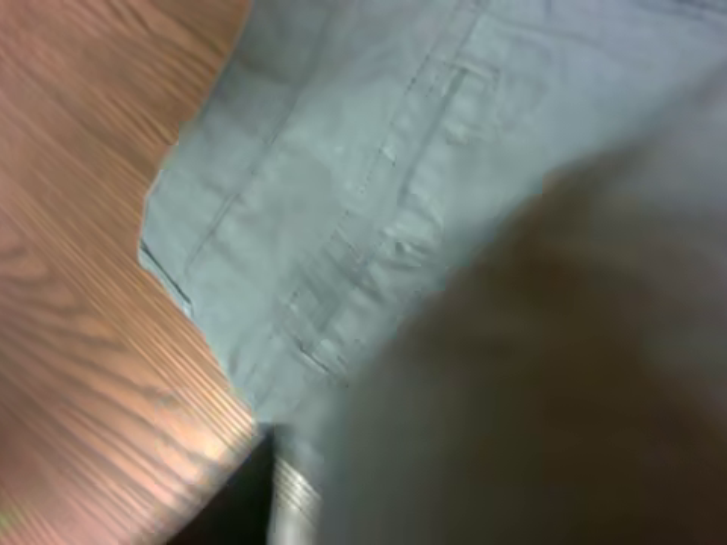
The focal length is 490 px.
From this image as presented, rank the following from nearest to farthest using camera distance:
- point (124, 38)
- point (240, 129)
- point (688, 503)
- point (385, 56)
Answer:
point (688, 503)
point (385, 56)
point (240, 129)
point (124, 38)

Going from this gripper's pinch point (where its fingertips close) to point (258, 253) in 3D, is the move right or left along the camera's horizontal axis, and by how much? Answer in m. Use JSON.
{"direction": "left", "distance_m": 0.046}

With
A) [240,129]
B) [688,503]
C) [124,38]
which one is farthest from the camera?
[124,38]

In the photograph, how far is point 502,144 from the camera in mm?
204

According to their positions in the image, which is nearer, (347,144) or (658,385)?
(658,385)

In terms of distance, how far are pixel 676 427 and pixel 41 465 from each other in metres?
0.323

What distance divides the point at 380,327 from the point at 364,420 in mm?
40

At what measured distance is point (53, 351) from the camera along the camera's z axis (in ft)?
0.913

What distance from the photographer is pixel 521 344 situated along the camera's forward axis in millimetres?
202

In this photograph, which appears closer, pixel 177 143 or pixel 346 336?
pixel 346 336

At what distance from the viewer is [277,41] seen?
0.233 m

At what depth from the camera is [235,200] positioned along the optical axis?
0.773ft

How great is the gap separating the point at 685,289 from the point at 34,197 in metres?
0.337

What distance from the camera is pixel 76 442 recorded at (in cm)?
27.1

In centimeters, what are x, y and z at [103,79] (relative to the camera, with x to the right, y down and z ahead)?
(-14.8, -11.0, 27.2)

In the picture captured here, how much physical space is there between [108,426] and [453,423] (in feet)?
0.617

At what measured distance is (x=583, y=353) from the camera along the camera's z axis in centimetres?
19.5

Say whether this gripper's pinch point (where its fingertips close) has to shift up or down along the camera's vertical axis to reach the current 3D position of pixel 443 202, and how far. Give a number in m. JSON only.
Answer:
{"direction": "up", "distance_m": 0.064}

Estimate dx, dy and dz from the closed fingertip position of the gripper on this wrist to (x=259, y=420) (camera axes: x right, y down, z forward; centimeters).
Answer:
(-4.5, 3.6, 13.6)

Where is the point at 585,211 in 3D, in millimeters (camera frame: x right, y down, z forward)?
(87, -24, 195)

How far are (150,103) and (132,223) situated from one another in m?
0.066

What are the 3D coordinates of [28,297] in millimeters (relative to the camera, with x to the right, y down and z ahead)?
(-202, 15, 286)

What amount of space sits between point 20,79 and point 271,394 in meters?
0.253

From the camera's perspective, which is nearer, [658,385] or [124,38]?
[658,385]

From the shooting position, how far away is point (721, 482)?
0.180 m

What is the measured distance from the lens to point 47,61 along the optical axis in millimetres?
286

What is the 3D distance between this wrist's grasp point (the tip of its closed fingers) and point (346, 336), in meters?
0.123
